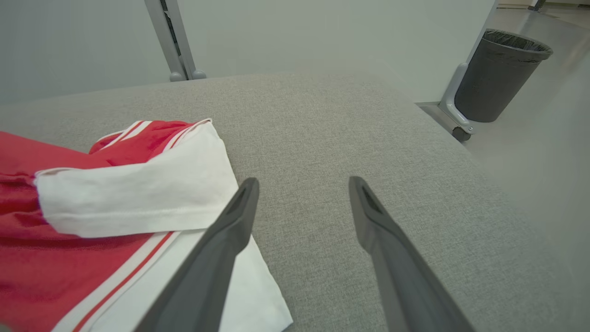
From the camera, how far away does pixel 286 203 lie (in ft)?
0.700

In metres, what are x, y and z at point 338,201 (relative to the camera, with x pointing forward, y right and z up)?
(0.218, 0.043, -0.035)

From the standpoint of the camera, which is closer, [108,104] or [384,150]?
[384,150]

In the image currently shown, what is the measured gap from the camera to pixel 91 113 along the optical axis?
30.8 cm

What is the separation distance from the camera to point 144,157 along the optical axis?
22.1 centimetres

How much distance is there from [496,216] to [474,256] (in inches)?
2.42

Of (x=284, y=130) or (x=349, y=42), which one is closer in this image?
(x=284, y=130)

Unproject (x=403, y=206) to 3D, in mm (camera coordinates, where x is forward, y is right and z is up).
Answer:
(219, 107, -40)

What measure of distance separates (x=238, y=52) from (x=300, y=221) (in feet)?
2.210

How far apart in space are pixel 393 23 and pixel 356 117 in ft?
2.005

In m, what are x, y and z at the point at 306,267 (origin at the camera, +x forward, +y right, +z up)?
(0.177, 0.010, -0.081)

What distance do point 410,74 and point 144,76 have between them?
0.936m

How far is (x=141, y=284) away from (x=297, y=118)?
241 millimetres

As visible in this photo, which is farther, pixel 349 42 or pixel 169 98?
pixel 349 42

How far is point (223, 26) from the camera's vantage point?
652mm

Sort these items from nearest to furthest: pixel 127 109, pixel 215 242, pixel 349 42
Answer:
pixel 215 242 → pixel 127 109 → pixel 349 42

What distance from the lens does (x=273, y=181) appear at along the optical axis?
23.0 cm

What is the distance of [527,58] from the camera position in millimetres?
779

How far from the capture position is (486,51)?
819 mm

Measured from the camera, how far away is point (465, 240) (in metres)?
0.200

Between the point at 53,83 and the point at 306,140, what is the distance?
84.5 cm

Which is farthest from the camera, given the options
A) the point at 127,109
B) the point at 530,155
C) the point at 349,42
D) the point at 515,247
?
the point at 530,155

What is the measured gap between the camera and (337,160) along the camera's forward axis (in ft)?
0.837
